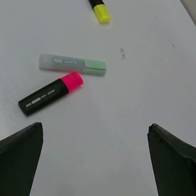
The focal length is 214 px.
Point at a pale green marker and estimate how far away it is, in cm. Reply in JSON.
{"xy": [72, 64], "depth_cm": 34.9}
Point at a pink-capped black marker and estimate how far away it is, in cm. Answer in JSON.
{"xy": [50, 94], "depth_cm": 31.4}
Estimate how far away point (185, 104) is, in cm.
47.5
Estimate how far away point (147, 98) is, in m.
0.424
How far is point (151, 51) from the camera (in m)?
0.477
